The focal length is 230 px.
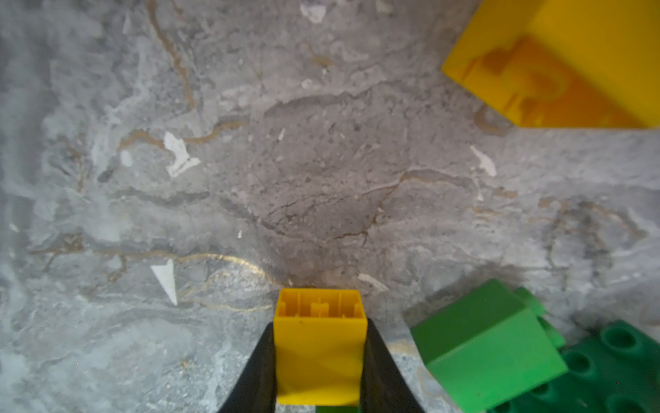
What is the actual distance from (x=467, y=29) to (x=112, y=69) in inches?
4.21

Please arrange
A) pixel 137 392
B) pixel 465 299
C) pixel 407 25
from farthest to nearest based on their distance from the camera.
pixel 137 392, pixel 465 299, pixel 407 25

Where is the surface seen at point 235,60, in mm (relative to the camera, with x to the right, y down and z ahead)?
(-24, -41, 70)

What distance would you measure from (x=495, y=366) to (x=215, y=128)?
122 millimetres

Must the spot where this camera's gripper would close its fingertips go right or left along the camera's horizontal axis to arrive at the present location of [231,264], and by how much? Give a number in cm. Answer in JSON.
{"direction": "left", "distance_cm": 3.1}

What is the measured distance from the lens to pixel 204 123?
7.6 centimetres

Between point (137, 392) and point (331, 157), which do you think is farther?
point (137, 392)

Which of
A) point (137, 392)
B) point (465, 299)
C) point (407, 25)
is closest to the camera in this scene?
point (407, 25)

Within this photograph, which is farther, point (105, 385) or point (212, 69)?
point (105, 385)

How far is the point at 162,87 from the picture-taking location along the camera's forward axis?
0.07m

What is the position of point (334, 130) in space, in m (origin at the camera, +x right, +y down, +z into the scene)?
(0.007, -0.022, 0.075)

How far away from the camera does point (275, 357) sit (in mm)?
80

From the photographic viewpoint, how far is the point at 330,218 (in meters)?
0.08

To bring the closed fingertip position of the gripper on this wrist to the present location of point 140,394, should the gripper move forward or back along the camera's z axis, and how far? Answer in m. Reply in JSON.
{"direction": "forward", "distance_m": 0.020}

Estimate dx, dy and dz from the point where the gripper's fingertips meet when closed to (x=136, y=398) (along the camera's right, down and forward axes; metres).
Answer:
(-0.088, 0.042, 0.021)

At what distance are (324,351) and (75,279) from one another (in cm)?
10.7

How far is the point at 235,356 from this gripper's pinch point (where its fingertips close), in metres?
0.04

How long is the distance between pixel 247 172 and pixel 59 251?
86 mm

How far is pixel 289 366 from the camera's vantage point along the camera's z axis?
0.265 ft

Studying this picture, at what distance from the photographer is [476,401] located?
8.4 centimetres

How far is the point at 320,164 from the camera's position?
7.8 cm

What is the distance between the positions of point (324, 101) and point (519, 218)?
0.08m

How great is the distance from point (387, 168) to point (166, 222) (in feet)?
0.27

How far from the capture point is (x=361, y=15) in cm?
6.6

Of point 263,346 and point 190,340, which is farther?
point 190,340

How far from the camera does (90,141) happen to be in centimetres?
7.9

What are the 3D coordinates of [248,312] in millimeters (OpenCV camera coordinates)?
(-28, 43, 97)
